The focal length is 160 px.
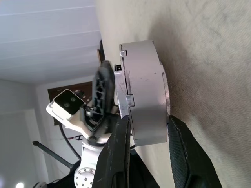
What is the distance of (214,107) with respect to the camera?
0.09m

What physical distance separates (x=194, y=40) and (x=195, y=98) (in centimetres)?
3.7

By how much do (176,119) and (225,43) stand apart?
0.147 ft

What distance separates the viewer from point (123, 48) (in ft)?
0.35

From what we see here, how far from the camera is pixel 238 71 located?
6.9 cm

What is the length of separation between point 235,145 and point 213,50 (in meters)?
0.05

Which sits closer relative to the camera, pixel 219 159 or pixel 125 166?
pixel 125 166

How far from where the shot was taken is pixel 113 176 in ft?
0.20

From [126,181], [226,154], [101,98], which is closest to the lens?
[126,181]

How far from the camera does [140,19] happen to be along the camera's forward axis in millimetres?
171

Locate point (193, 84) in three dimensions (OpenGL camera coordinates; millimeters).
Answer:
(46, 6, -101)

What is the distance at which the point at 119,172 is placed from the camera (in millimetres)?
60

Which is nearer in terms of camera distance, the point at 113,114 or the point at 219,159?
the point at 219,159

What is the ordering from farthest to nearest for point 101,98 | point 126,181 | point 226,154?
1. point 101,98
2. point 226,154
3. point 126,181

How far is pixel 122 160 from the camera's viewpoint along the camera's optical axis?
64 mm

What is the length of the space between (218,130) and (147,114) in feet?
0.13

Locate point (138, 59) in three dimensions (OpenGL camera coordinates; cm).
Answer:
(1.0, 2.2, -9.8)

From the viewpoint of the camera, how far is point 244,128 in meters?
0.07

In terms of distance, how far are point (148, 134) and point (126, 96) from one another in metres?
0.03

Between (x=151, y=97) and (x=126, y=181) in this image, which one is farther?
(x=151, y=97)

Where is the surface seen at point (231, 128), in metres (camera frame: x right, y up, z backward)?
(0.055, -0.018, -0.078)

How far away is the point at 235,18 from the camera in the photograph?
0.07m
